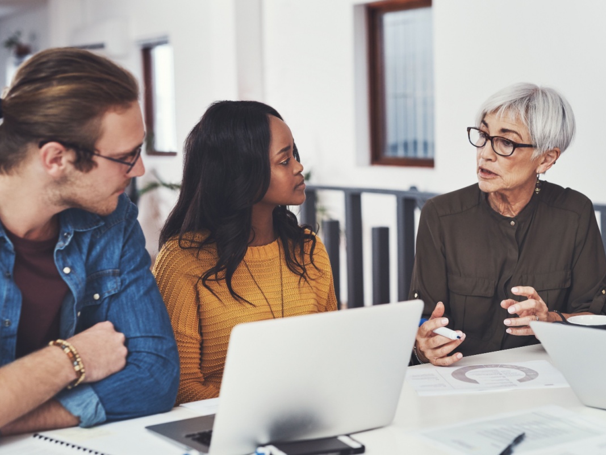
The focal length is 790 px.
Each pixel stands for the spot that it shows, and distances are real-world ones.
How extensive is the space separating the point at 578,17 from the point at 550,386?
2840mm

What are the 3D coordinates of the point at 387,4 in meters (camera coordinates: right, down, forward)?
(0.58, -1.53, 5.41)

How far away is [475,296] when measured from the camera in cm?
219

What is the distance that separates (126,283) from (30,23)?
357 inches

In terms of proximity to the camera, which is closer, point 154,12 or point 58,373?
point 58,373

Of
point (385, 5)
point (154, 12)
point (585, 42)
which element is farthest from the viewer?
point (154, 12)

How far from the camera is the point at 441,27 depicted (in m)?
4.73

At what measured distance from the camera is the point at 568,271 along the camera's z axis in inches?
86.2

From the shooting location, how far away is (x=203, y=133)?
1.97 meters

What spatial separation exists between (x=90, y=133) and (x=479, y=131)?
1197 millimetres

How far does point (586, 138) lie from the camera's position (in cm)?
389

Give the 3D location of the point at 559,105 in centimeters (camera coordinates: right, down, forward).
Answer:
(71, -34, 218)

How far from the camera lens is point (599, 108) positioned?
3820 millimetres

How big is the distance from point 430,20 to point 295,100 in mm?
1385

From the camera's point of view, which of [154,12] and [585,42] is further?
[154,12]

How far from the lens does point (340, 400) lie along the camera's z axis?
128 cm

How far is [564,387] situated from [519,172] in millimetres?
774

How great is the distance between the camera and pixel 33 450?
1.26m

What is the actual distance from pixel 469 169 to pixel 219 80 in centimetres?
280

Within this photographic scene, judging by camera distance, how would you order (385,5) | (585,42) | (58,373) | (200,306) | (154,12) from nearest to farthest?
(58,373) → (200,306) → (585,42) → (385,5) → (154,12)

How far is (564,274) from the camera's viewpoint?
219 centimetres

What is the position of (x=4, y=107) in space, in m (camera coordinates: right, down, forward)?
(-0.54, -0.22, 1.44)

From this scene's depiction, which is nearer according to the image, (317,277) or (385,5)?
(317,277)
